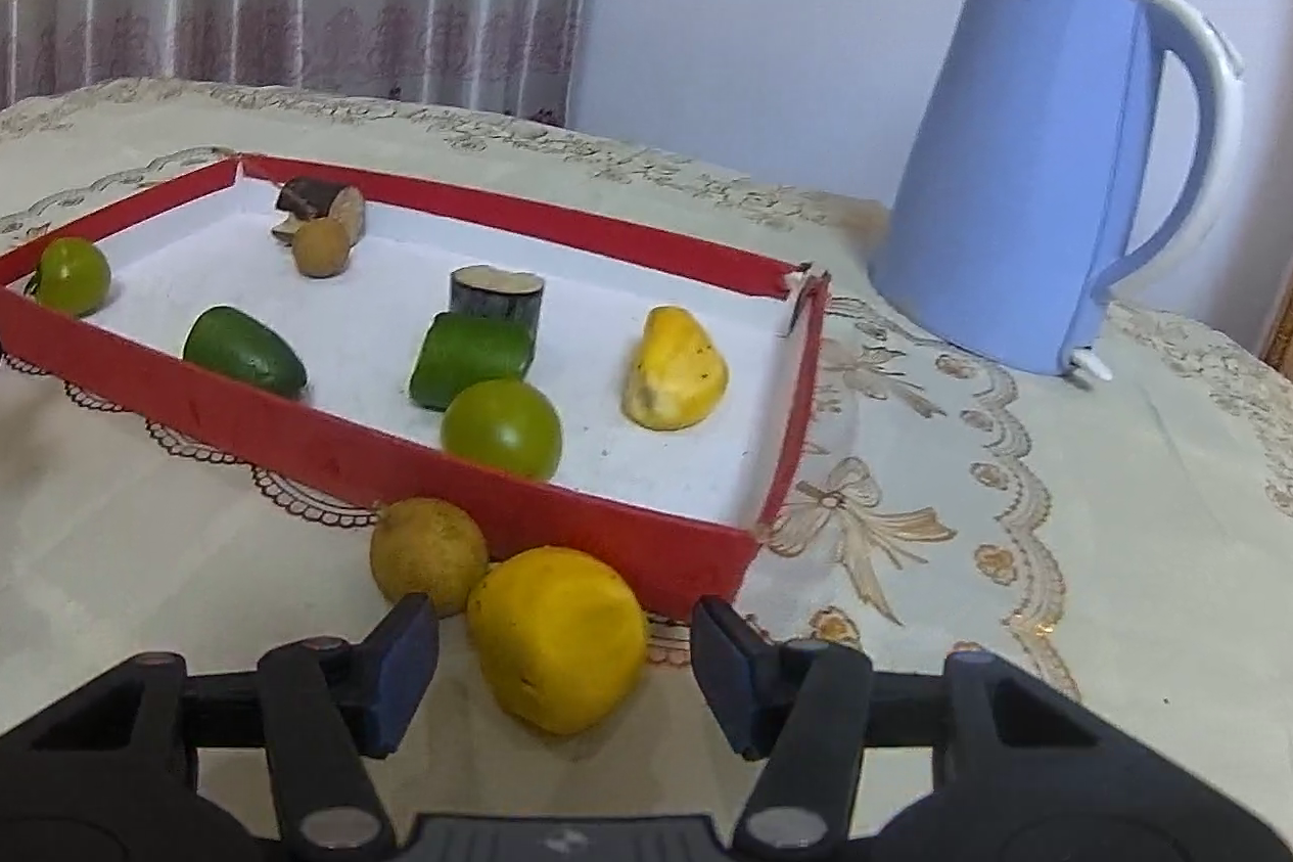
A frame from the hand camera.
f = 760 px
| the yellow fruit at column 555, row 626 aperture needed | 0.038 metres. |
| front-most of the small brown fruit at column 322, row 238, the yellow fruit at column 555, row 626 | The yellow fruit. |
